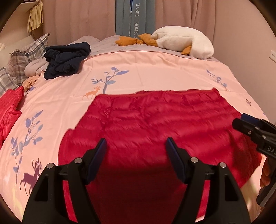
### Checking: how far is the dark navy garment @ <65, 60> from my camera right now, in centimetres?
41.2

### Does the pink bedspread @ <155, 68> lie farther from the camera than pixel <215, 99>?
Yes.

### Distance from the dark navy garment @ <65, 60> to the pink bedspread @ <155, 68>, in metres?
0.470

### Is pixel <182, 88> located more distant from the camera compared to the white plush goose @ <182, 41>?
No.

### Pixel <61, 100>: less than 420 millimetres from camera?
Yes.

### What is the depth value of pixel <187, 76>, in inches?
17.8

